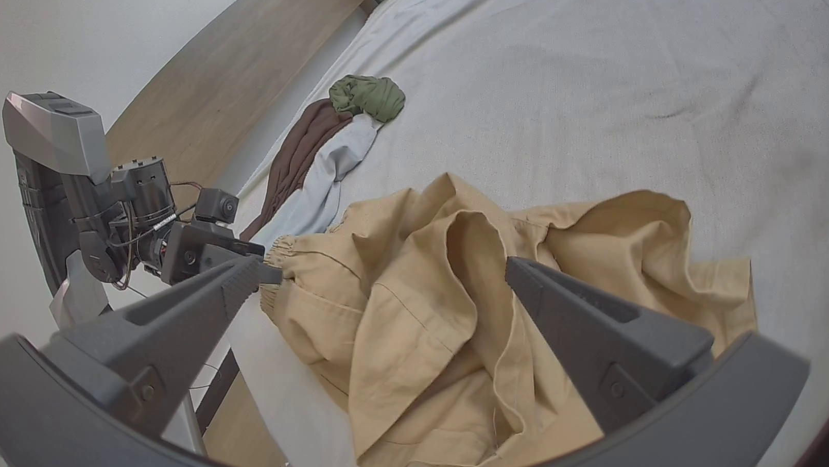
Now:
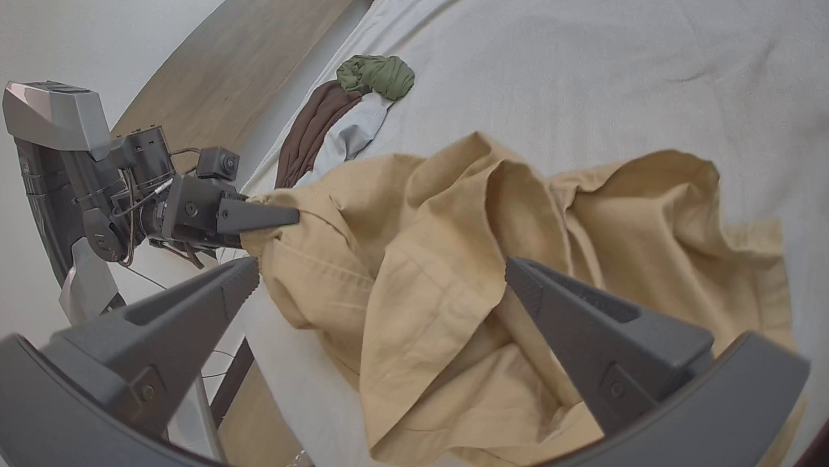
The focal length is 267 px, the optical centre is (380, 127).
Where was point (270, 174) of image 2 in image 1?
[259, 188]
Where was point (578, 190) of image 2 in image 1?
[551, 227]
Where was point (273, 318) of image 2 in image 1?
[262, 334]
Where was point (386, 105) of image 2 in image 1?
[377, 127]
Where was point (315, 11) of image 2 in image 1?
[311, 26]
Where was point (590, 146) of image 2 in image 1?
[569, 179]
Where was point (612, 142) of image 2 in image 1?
[590, 177]
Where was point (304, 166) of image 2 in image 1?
[294, 184]
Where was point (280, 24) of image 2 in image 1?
[276, 38]
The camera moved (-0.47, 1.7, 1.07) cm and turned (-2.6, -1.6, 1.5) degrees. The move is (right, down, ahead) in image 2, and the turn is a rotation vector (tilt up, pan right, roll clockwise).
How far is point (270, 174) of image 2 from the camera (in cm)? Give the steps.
Match in image 1: (259, 188)
Lens distortion: too large to triangulate
Estimated depth ≈ 74.1 cm
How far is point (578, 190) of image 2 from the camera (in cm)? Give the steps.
Match in image 1: (551, 227)
Lens distortion: too large to triangulate
Estimated depth ≈ 14.7 cm
